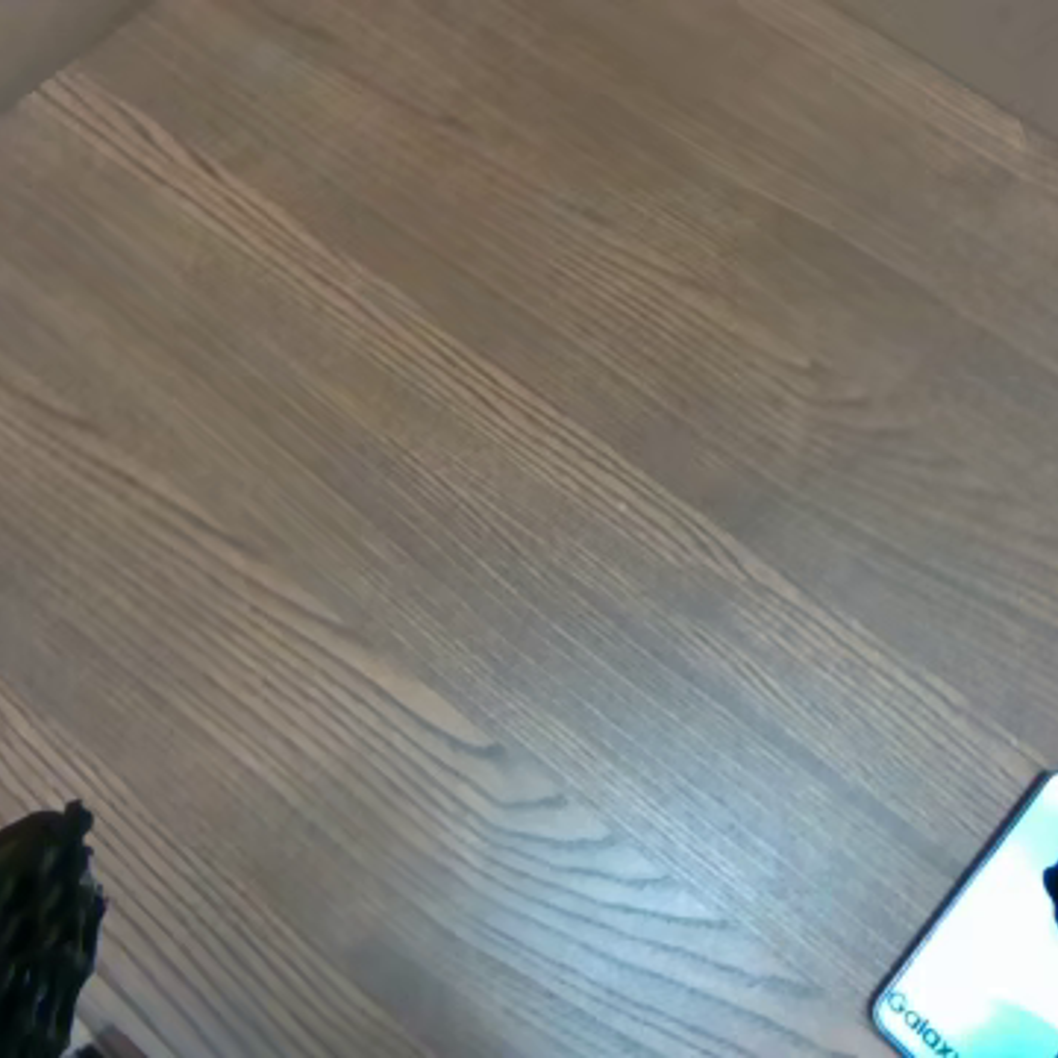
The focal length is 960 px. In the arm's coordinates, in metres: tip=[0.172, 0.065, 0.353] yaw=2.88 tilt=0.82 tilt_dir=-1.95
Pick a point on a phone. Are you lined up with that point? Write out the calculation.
Phone: at (983, 997)
Spot straight below the gripper: (450, 886)
Gap right in the image: about 0.246 m
Gap up in the image: about -0.048 m
Image right, in the arm's axes = (cos(yaw), sin(yaw)) = (cos(2.88), sin(2.88)) = (-0.966, 0.259)
Image up, in the arm's axes = (-sin(yaw), cos(yaw)) = (-0.259, -0.966)
Move = gap right * image right + gap up * image up = 0.246 * (-0.966, 0.259) + (-0.048) * (-0.259, -0.966) = (-0.225, 0.110) m
Target = tip + move = (0.172, 0.065) + (-0.225, 0.110) = (-0.053, 0.175) m
Length of the move = sqrt((-0.225)^2 + 0.110^2) = 0.250 m
Lined up (within 0.02 m)? 0.250 >= 0.02, so no
